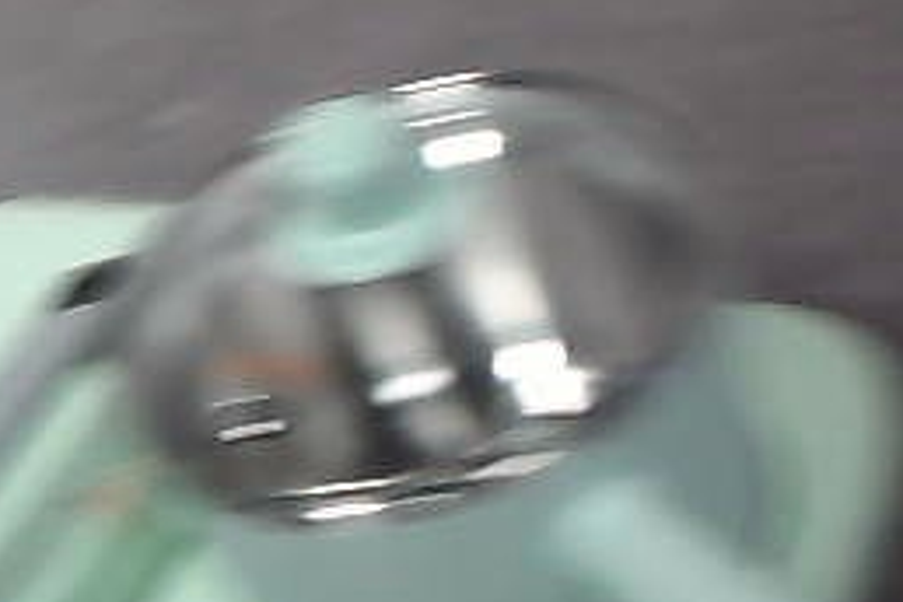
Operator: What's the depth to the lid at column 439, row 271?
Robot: I'd estimate 36.8 centimetres.
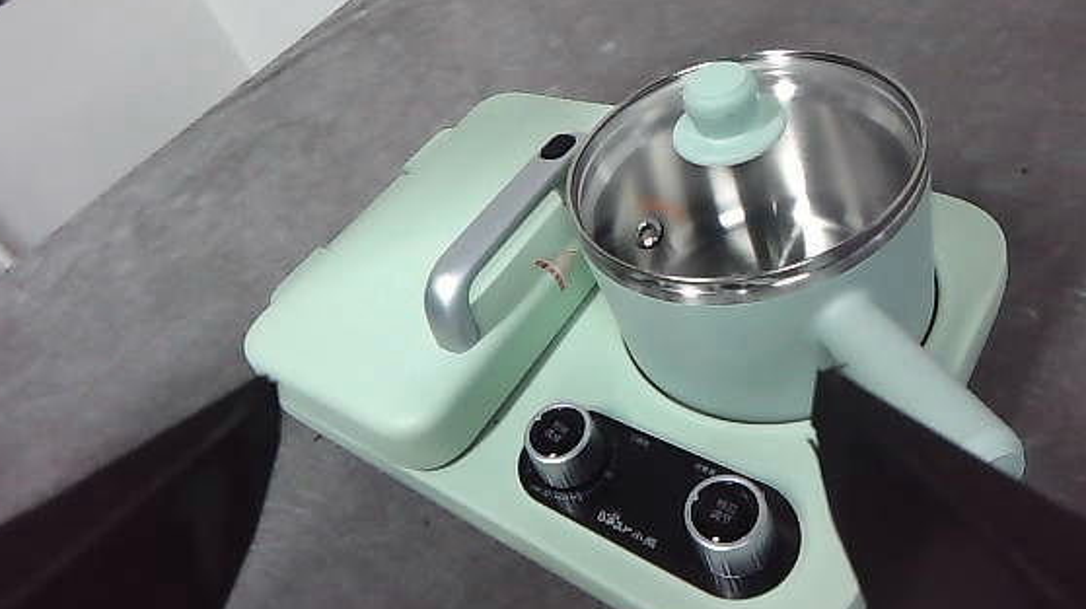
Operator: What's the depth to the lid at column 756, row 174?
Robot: I'd estimate 36.6 centimetres.
